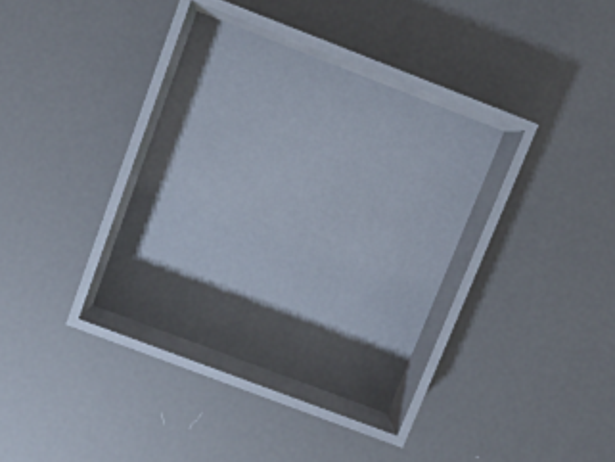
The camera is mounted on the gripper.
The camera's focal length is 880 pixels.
the tray at pixel (297,219) depth estimate:
32.9 cm.
the spot at pixel (499,194) z distance from camera:
30.5 cm.
distance the tray at pixel (297,219) to the spot at pixel (548,68):
10.7 cm.
Euclidean distance the spot at pixel (499,194) to the spot at pixel (271,75):
9.2 cm.
the spot at pixel (556,68) → the spot at pixel (416,33) length:
5.3 cm.
depth at the spot at pixel (548,68):
33.1 cm.
